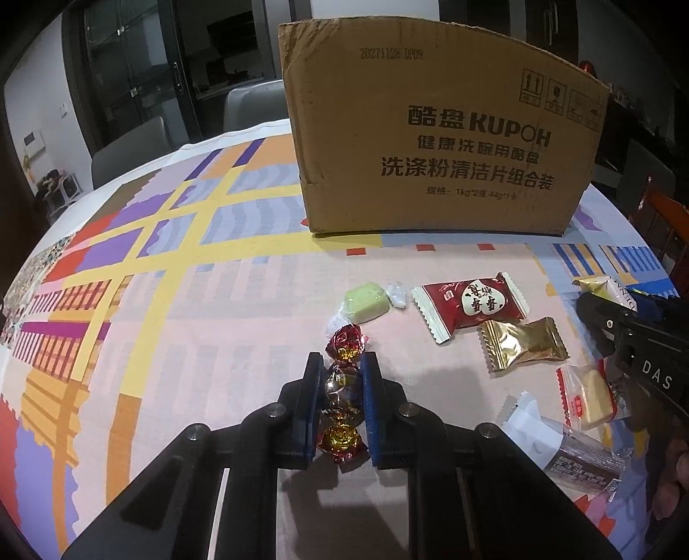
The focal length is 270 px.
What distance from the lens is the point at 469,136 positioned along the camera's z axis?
0.410ft

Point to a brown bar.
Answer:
[573, 456]

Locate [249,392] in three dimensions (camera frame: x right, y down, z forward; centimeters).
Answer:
(-4.7, 5.1, 12.3)

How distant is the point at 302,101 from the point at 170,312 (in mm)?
162

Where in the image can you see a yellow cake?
(590, 396)

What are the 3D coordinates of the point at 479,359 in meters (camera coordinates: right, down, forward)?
(0.073, 0.035, 0.123)

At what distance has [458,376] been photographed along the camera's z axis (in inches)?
4.71

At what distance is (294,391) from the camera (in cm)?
8.5

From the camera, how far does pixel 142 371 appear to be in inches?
5.20

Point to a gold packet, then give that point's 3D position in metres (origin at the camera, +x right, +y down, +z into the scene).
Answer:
(520, 345), at (0.095, 0.028, 0.115)

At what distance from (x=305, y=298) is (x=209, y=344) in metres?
0.066

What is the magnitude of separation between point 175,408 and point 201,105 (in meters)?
3.595

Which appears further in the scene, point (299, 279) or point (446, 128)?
point (299, 279)

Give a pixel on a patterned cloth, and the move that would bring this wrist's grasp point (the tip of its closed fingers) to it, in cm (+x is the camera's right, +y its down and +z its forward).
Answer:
(172, 266), offset (-14.6, -5.7, 6.5)

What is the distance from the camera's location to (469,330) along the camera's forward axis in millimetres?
135

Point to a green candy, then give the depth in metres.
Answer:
[365,301], 0.143 metres

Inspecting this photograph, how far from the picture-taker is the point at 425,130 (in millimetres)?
126

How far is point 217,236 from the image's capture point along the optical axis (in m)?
0.214

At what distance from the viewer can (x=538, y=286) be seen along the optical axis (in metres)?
0.149

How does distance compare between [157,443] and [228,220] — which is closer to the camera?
[157,443]

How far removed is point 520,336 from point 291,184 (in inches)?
9.81

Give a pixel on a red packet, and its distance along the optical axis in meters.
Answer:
[471,306], 0.124 meters
